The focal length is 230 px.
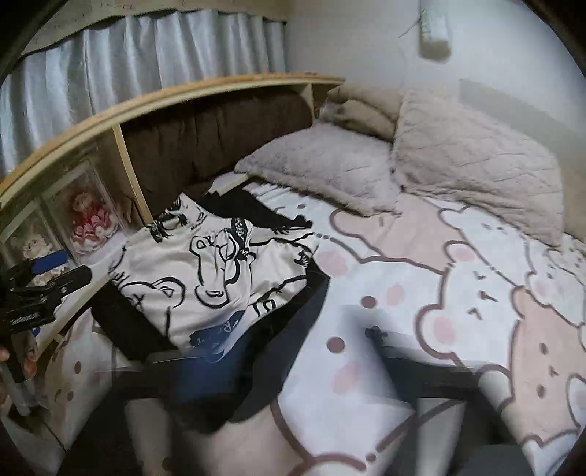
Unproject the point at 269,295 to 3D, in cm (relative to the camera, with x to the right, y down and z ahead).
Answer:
(-2.5, 4.3, 21.6)

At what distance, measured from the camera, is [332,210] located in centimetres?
49.8

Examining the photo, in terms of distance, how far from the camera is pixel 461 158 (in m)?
0.49

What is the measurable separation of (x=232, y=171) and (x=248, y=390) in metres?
0.57

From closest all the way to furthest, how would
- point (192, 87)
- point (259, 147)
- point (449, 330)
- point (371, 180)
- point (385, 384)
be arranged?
point (385, 384) → point (449, 330) → point (192, 87) → point (371, 180) → point (259, 147)

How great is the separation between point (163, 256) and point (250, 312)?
0.14 m

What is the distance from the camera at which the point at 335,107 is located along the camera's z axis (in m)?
0.74

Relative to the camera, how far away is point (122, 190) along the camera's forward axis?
0.36 meters

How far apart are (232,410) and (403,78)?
122.1 cm

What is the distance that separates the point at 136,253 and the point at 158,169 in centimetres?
23.2

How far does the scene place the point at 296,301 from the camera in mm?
278

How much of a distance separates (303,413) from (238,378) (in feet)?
0.28

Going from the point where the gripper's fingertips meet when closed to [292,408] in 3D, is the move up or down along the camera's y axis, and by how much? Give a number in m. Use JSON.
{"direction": "down", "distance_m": 0.142}

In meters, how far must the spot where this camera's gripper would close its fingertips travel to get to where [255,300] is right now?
0.09

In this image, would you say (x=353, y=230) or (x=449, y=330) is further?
(x=353, y=230)

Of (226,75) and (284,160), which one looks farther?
(226,75)

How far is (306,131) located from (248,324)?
67.5 centimetres

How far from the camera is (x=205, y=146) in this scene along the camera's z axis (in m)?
0.47

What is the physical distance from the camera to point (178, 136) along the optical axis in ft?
1.32

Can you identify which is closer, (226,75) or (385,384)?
(385,384)

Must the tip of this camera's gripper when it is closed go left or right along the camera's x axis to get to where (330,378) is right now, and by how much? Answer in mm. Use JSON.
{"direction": "right", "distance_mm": 41}

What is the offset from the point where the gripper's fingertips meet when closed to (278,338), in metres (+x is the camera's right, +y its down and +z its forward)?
(-0.021, 0.065, 0.121)

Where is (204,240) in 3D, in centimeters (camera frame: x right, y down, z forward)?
(-11.2, -1.2, 26.1)

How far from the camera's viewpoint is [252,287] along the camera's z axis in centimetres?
21.4

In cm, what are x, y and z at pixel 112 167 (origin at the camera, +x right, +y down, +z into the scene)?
(-36.4, -16.7, 31.7)

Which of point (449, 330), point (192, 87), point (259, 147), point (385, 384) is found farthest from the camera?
point (259, 147)

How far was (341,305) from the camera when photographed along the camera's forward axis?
1.055ft
